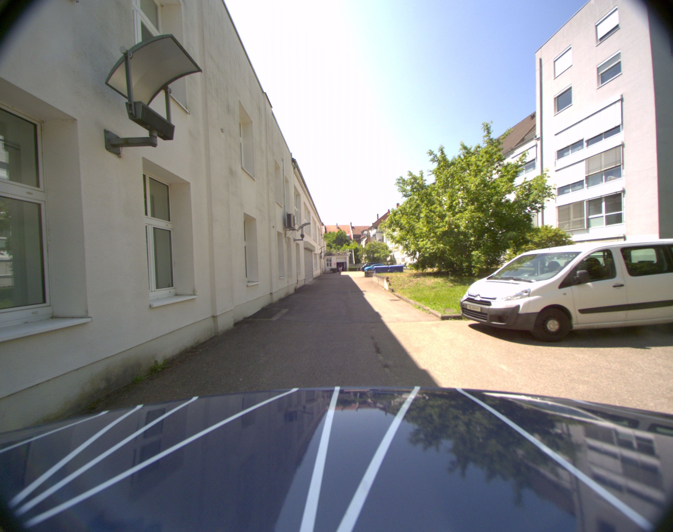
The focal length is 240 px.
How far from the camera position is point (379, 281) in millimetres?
16982

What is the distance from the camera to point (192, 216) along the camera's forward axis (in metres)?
4.78

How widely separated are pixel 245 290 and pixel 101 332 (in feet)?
14.3

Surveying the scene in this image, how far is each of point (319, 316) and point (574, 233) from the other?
22.9m

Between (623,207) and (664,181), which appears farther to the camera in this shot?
(623,207)

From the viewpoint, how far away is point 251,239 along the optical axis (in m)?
8.34

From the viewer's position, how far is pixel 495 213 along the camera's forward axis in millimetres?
11387

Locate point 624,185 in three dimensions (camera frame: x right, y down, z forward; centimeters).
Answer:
(1913, -554, 1580)

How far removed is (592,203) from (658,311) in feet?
65.0

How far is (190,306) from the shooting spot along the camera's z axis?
4.53 metres

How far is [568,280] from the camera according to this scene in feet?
14.2

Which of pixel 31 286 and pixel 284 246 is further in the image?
pixel 284 246

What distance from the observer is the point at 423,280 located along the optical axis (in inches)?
491

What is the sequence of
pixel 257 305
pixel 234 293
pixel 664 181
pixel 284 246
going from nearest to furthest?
pixel 234 293 → pixel 257 305 → pixel 284 246 → pixel 664 181

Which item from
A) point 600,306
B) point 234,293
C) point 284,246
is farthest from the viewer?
point 284,246

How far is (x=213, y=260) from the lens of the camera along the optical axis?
535cm

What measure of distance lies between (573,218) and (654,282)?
19.9 meters

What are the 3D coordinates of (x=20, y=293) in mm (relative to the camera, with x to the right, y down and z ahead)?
(-3625, 281, 2701)

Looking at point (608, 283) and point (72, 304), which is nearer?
point (72, 304)

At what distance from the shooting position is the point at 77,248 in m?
2.69

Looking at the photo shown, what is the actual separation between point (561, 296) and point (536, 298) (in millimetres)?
466

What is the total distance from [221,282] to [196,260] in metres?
0.97

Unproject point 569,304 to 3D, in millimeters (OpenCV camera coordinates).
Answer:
(4246, 652, 4327)
